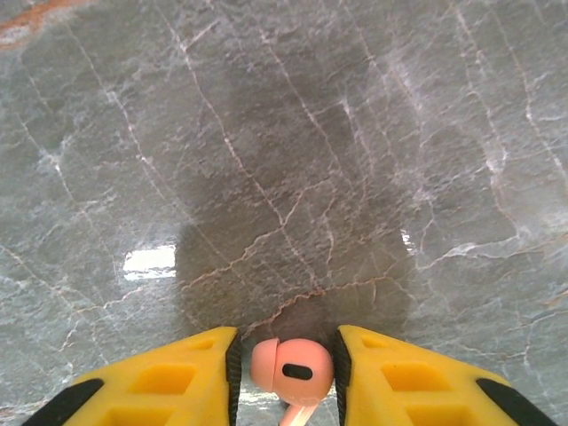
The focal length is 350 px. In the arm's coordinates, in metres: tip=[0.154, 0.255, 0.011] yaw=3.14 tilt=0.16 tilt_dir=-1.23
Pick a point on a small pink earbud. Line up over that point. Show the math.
Small pink earbud: pixel (293, 368)
Going straight down, the gripper lands at: (288, 340)
Gap right in the picture ≈ 0.002 m
Gap up in the picture ≈ 0.000 m
Picture right, in the arm's axes = (cos(yaw), sin(yaw)) = (cos(3.14), sin(3.14)) = (-1.000, 0.002)
Picture up, in the arm's axes = (-sin(yaw), cos(yaw)) = (-0.002, -1.000)
Move = gap right × picture right + gap up × picture up = 0.002 × (-1.000, 0.002) + 0.000 × (-0.002, -1.000) = (-0.002, 0.000) m
Goal = tip + move = (0.154, 0.255) + (-0.002, 0.000) = (0.152, 0.255) m
Length of the move = √((-0.002)² + 0.000²) = 0.002 m
Lined up to begin with (within 0.02 m)? 0.002 < 0.02, so yes
